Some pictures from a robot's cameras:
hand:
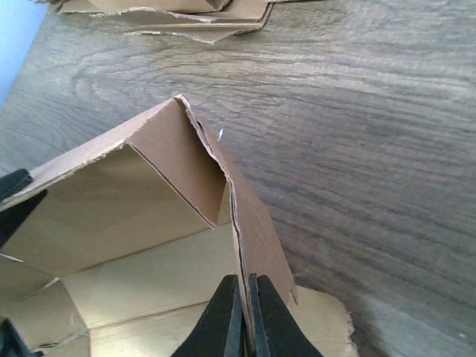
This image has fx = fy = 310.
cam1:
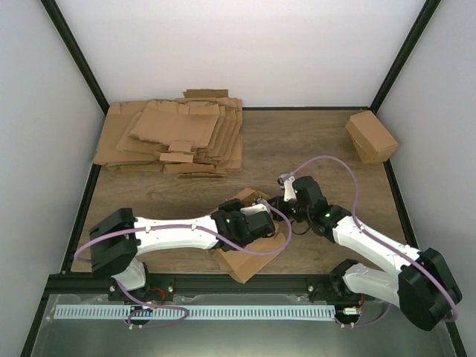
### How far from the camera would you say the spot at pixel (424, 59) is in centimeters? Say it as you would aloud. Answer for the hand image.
nineteen centimetres

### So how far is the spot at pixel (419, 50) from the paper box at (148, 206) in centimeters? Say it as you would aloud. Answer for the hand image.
twenty centimetres

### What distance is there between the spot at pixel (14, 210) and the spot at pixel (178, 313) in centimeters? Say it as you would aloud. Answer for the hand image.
thirteen centimetres

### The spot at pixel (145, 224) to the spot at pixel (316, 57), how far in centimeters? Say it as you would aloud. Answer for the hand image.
seventeen centimetres

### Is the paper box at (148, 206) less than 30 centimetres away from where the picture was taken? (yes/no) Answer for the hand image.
yes

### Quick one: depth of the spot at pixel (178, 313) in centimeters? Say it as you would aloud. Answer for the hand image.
twenty-one centimetres

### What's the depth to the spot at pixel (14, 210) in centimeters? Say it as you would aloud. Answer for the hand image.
twelve centimetres

